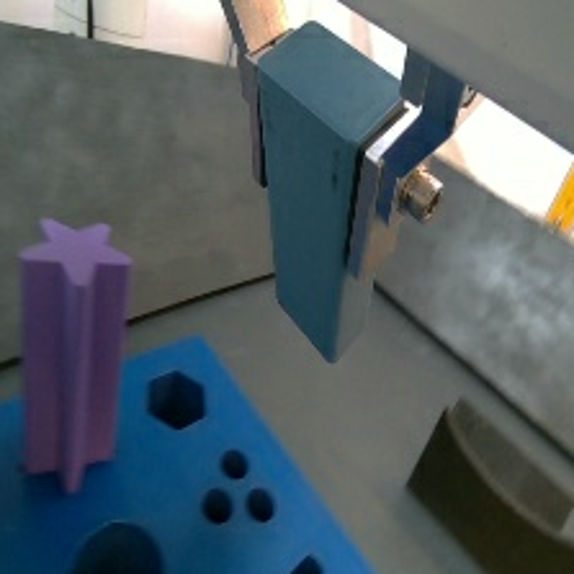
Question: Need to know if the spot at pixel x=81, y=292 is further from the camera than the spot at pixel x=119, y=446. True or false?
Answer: False.

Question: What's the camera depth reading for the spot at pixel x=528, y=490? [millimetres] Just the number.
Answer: 377

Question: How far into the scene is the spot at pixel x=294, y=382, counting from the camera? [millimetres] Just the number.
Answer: 412

